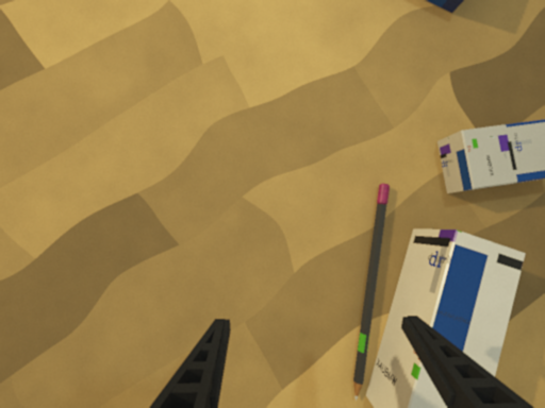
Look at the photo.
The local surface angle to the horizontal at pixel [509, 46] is 0°.
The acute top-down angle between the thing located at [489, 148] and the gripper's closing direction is 8°.
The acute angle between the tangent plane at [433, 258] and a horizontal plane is 90°.
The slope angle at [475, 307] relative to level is 0°.
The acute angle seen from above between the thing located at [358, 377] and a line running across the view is 81°.
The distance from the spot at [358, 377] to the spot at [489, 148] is 17.6 centimetres.
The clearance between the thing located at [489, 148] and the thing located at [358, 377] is 4.4 centimetres.
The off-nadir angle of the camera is 5°.
